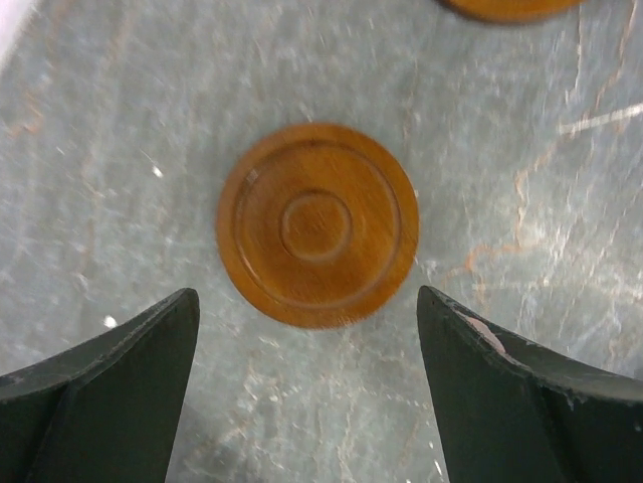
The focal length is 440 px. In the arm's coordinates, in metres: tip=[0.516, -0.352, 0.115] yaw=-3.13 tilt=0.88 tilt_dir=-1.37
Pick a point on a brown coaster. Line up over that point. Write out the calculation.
Brown coaster: pixel (317, 221)
Spot straight below the gripper: (340, 273)
Gap right in the image ≈ -0.013 m
Gap up in the image ≈ 0.027 m
Image right, in the arm's axes = (cos(yaw), sin(yaw)) = (cos(-3.13), sin(-3.13)) = (-1.000, -0.012)
Image up, in the arm's axes = (-sin(yaw), cos(yaw)) = (0.012, -1.000)
Move = gap right × image right + gap up × image up = -0.013 × (-1.000, -0.012) + 0.027 × (0.012, -1.000) = (0.013, -0.027) m
Goal = tip + move = (0.516, -0.352) + (0.013, -0.027) = (0.529, -0.379) m
Distance to move = √(0.013² + (-0.027)²) = 0.030 m
Lined up to begin with (within 0.02 m)? 0.030 ≥ 0.02, so no
